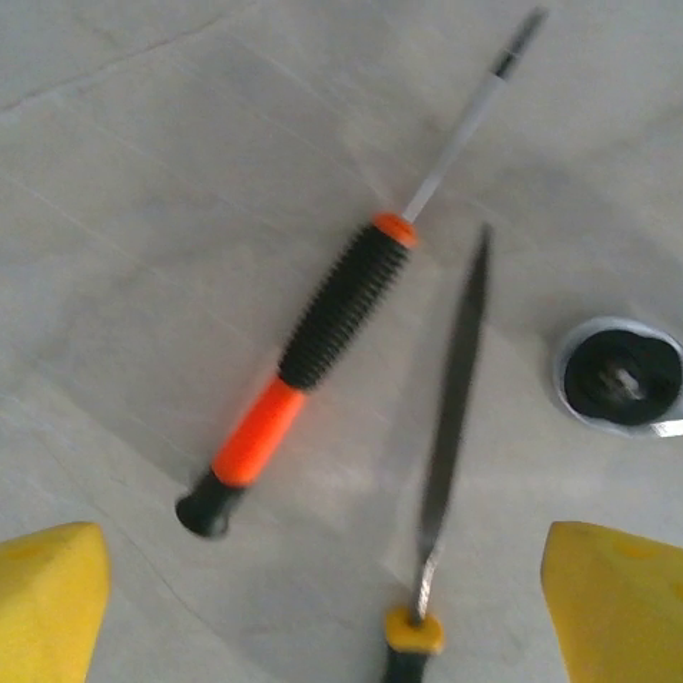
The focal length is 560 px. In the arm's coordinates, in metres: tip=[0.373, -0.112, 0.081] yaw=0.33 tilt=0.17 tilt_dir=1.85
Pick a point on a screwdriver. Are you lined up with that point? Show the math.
Screwdriver: at (375, 254)
Where the gripper would land: (322, 412)
Error right in the image ~ 0.012 m
Error up in the image ~ 0.044 m
Image right, in the arm's axes = (cos(yaw), sin(yaw)) = (cos(0.33), sin(0.33)) = (0.946, 0.324)
Image up, in the arm's axes = (-sin(yaw), cos(yaw)) = (-0.324, 0.946)
Move = error right * image right + error up * image up = 0.012 * (0.946, 0.324) + 0.044 * (-0.324, 0.946) = (-0.003, 0.046) m
Target = tip + move = (0.373, -0.112) + (-0.003, 0.046) = (0.370, -0.066) m
Length of the move = sqrt((-0.003)**2 + 0.046**2) = 0.046 m
Lined up (within 0.02 m)? 0.046 >= 0.02, so no
